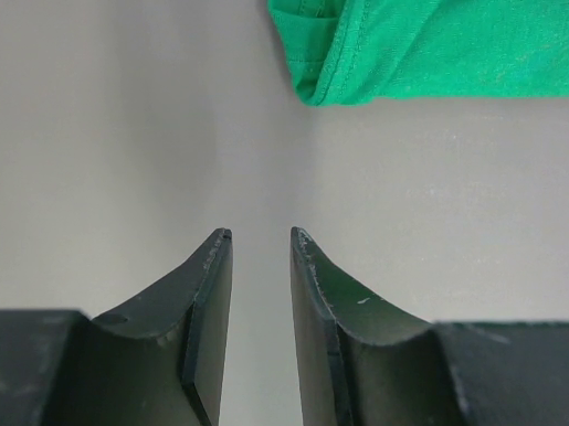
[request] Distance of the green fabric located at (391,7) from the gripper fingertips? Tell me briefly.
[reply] The distance from the fingertips to the green fabric located at (391,7) is 0.102 meters.
